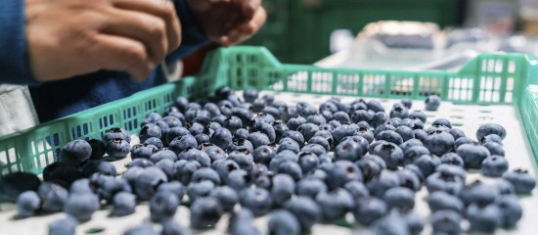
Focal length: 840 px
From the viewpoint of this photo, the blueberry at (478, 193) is 0.35 metres away.
